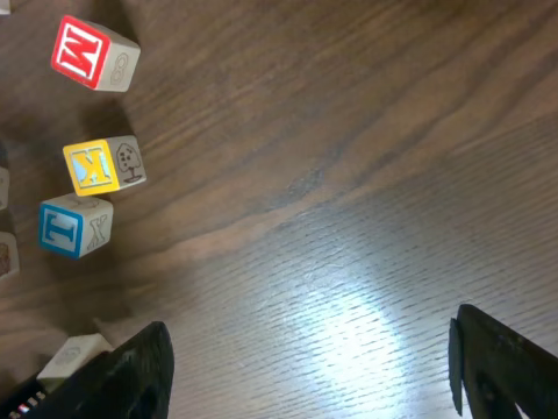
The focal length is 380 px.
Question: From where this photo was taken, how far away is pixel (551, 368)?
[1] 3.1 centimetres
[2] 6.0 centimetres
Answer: [2] 6.0 centimetres

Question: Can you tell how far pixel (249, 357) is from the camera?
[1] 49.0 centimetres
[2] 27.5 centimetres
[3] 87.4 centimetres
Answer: [2] 27.5 centimetres

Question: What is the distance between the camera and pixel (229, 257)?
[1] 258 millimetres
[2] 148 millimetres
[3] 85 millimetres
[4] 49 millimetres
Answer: [1] 258 millimetres

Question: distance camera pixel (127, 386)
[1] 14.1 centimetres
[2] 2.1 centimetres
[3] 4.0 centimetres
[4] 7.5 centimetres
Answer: [4] 7.5 centimetres

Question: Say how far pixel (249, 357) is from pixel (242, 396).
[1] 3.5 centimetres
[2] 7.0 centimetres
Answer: [1] 3.5 centimetres

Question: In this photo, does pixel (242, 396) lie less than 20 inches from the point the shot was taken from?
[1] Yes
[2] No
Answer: [1] Yes

